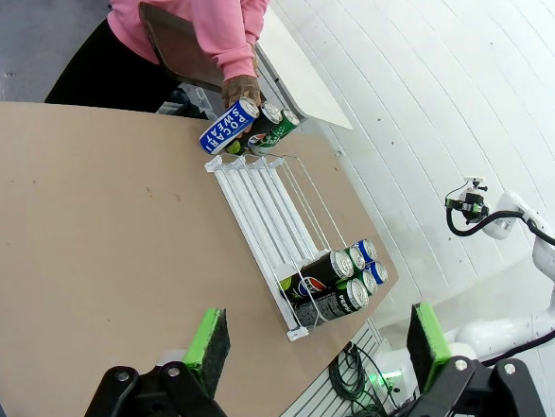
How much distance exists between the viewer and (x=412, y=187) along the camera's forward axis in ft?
6.415

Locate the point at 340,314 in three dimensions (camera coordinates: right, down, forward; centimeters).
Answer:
(11.1, 18.5, 57.2)

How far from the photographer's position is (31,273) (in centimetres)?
32.5

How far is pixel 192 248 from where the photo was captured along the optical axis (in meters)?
0.540

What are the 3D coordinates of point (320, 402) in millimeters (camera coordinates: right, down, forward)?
(116, 503, 787)

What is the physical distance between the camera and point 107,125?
519 mm

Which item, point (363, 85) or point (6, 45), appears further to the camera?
point (363, 85)

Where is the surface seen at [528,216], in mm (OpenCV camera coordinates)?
(795, 26, 875)

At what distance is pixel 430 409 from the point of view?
0.070 meters

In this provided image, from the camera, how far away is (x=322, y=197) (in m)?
0.994

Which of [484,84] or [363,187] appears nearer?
[484,84]

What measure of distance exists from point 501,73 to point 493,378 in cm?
212.6

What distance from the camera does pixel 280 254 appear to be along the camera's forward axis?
2.282 feet

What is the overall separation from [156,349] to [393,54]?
212.5 centimetres

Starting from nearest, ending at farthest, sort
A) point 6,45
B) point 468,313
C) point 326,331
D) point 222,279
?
point 222,279 < point 326,331 < point 6,45 < point 468,313

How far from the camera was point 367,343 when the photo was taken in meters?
1.064

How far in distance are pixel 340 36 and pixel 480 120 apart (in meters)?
1.090

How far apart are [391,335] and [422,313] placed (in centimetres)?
224.8

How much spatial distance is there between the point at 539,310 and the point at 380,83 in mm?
1700

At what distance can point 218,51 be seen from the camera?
2.384 feet

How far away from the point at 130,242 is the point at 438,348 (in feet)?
1.458

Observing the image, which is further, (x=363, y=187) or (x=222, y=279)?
(x=363, y=187)

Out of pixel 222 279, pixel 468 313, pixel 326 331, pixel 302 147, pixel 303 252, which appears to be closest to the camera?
pixel 222 279
